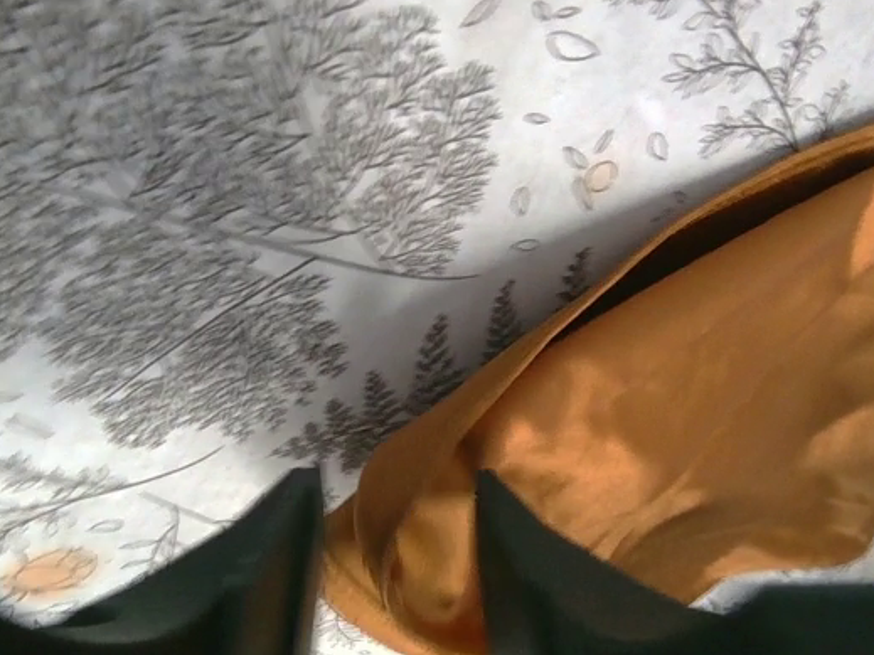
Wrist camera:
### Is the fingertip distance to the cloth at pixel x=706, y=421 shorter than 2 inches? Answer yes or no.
No

